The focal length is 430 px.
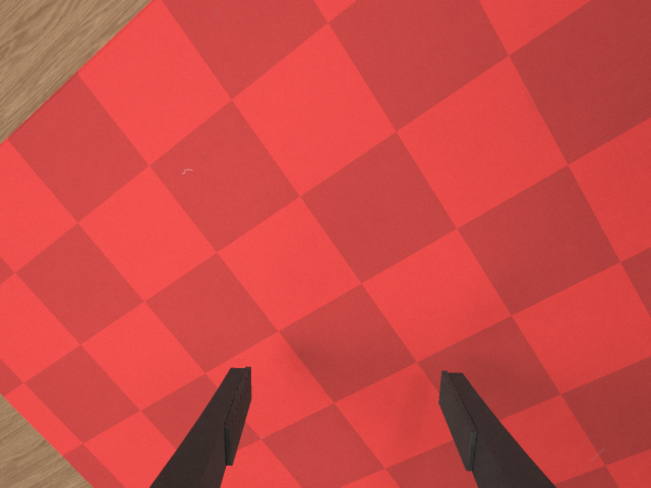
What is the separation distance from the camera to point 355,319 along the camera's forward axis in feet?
0.629

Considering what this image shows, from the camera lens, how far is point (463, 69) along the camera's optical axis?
15.4 centimetres

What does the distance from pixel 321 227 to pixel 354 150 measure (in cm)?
3.4

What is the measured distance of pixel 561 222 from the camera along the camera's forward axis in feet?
0.548

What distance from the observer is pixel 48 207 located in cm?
19.2

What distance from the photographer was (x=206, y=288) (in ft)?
0.642

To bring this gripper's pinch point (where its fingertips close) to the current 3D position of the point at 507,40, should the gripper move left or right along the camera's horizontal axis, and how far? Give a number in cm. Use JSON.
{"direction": "right", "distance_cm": 5.6}

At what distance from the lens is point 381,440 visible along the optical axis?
21.2cm

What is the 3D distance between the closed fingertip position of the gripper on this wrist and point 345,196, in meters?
0.075

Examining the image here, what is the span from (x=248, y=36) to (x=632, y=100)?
5.50 inches

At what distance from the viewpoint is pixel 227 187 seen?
0.587 feet

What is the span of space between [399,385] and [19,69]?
1.236 meters

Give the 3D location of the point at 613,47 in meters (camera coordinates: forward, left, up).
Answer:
(0.146, -0.099, 0.067)

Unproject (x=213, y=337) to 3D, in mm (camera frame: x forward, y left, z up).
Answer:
(204, 54, -44)

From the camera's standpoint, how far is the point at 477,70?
6.04 inches

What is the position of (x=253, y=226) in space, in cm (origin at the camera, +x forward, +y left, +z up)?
(18.3, 3.1, 0.8)

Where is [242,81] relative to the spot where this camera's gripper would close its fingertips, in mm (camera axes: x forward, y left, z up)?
(-3, 40, 118)

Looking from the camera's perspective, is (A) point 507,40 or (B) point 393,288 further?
(B) point 393,288

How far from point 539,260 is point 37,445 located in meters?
1.786

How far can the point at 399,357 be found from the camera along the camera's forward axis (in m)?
0.195

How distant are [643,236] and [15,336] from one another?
291 mm

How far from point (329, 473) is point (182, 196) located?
0.159 metres

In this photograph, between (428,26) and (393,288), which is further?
(393,288)
